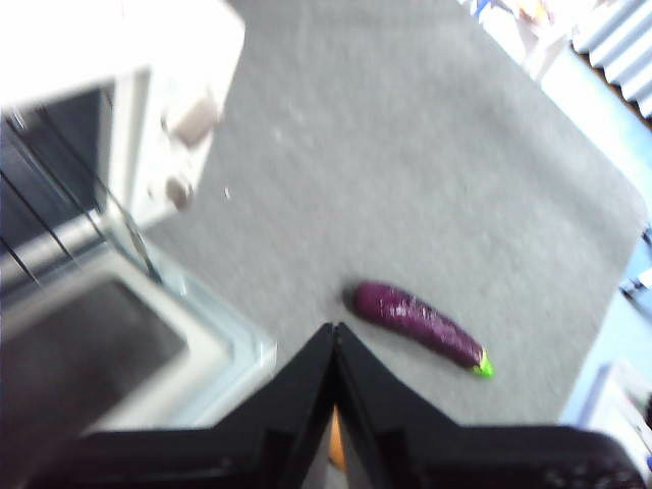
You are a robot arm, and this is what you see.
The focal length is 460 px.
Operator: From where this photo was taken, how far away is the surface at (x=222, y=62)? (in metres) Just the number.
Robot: 0.26
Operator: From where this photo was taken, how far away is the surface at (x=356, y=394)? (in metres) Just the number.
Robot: 0.09
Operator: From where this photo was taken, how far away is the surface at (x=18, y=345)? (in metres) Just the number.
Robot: 0.32
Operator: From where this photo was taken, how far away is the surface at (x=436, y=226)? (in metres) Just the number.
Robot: 0.56
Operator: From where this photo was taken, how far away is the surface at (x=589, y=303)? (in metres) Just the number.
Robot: 0.62
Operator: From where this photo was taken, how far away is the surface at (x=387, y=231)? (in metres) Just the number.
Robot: 0.52
